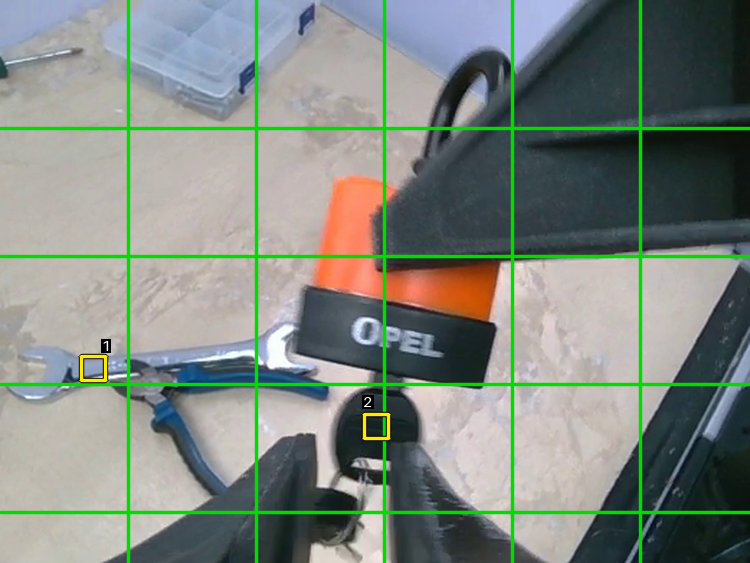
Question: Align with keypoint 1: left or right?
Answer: left

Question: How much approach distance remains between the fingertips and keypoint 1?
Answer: 21.0 cm

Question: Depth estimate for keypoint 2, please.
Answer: 14.4 cm

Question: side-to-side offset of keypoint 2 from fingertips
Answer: 0.6 cm right

